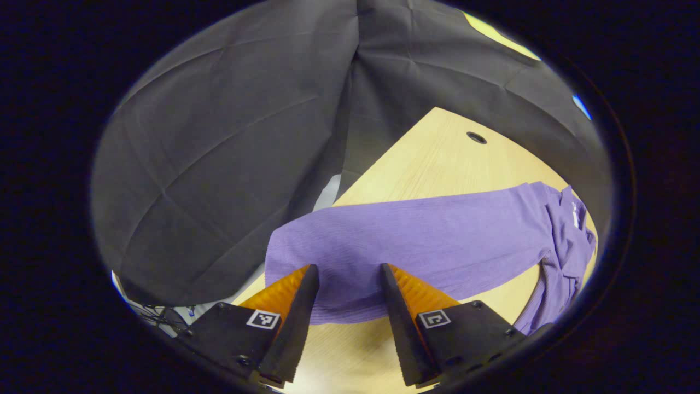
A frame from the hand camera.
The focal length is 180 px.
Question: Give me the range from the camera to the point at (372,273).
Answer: It's roughly 14.2 centimetres from the lens.

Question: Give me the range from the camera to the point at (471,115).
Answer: It's roughly 46.0 centimetres from the lens.

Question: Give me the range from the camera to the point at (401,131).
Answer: It's roughly 75.5 centimetres from the lens.

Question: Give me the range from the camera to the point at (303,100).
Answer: It's roughly 56.6 centimetres from the lens.

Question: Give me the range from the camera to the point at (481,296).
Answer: It's roughly 11.5 centimetres from the lens.

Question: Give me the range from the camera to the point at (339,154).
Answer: It's roughly 96.4 centimetres from the lens.

